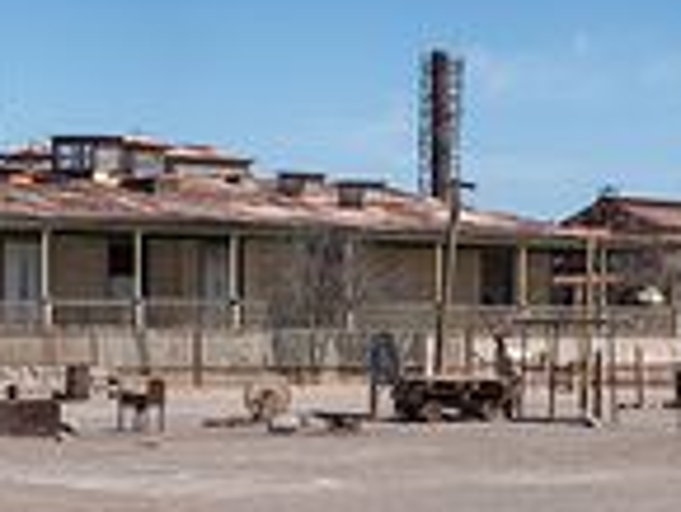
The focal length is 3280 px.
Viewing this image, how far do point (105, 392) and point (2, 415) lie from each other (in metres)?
13.5

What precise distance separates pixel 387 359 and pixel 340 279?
176 inches

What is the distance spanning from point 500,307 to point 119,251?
6984mm

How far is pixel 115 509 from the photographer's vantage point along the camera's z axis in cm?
2012

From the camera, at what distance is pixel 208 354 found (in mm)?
47166

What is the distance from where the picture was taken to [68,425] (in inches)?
1316

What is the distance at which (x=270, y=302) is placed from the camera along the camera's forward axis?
5063 centimetres

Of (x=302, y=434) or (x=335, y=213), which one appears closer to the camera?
(x=302, y=434)

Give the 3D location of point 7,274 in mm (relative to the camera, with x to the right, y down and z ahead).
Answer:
(-4968, 280, 48684)

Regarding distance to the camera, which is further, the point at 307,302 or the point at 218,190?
the point at 218,190

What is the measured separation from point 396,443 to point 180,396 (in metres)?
14.1

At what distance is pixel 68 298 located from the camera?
163ft

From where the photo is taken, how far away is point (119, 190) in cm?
5665

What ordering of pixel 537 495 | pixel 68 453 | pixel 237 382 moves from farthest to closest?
pixel 237 382 → pixel 68 453 → pixel 537 495

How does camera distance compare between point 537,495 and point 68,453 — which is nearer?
point 537,495

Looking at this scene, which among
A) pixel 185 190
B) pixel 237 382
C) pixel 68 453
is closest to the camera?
pixel 68 453

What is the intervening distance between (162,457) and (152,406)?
955cm

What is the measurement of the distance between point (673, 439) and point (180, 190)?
2750cm

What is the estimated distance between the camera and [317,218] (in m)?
51.7

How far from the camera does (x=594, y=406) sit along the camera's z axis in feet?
122

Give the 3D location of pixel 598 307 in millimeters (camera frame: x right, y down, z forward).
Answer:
(3834, 769, 49145)

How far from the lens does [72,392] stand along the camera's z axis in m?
41.9

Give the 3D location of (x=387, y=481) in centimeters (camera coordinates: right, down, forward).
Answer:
(34, 162, 2365)
